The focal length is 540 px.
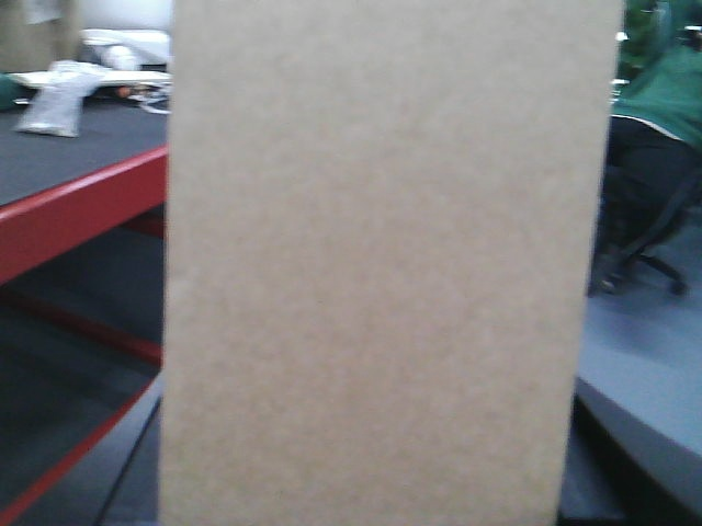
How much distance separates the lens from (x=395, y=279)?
0.227 ft

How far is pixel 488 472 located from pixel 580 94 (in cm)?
5.0

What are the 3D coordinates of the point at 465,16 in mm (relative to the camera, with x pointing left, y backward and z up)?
(-14, -66, 27)

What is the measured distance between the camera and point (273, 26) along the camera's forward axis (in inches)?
2.61

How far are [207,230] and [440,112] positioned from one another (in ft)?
0.108

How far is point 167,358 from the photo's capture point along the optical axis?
7.0cm

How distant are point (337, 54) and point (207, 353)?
0.136 feet

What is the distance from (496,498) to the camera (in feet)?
0.241

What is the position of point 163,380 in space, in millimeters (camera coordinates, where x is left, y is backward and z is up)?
(24, -71, -18)

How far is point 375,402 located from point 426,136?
0.115ft

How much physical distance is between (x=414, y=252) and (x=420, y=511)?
3.6 cm

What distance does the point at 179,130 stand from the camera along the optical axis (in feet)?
0.223

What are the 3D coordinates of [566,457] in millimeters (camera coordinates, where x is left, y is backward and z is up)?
(-32, -80, -31)

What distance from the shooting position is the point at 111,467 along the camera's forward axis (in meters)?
0.076

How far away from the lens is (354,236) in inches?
2.70

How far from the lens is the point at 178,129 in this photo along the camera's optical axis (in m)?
0.068

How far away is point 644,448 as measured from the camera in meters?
0.072

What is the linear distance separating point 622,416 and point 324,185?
0.185 ft
